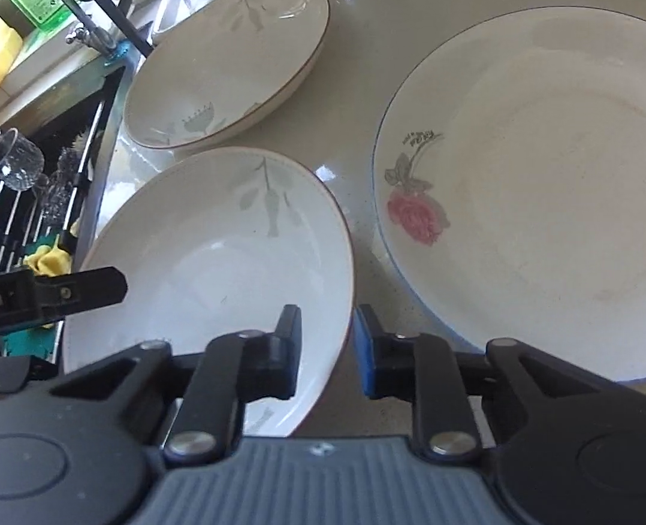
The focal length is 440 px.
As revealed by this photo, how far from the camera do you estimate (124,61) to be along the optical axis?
45.1cm

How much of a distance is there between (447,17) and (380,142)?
0.478 ft

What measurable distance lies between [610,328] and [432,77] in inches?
6.22

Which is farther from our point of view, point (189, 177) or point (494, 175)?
point (189, 177)

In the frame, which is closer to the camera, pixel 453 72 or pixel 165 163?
pixel 453 72

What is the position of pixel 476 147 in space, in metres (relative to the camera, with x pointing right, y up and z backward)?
(0.082, 0.059, -0.218)

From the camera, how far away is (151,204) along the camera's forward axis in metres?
0.269

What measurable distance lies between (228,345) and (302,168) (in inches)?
5.55

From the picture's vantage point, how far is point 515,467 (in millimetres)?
50

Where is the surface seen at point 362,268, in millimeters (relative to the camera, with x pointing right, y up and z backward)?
(21, -3, -227)

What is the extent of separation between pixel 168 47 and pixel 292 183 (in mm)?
238

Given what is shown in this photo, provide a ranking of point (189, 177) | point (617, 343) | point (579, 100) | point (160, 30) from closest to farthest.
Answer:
point (617, 343)
point (579, 100)
point (189, 177)
point (160, 30)

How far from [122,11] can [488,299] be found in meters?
0.421

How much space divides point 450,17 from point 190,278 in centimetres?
25.8

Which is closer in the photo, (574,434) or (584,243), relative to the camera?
(574,434)

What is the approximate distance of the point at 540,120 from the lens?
0.209 metres

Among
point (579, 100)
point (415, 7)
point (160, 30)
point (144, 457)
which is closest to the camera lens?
point (144, 457)

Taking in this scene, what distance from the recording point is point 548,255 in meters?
0.185

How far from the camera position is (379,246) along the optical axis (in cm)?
22.8

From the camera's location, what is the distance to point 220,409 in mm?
66

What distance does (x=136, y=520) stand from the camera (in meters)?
0.042

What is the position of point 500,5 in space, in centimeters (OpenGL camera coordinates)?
(13.2, 18.3, -26.2)

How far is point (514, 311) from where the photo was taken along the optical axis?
0.579 feet
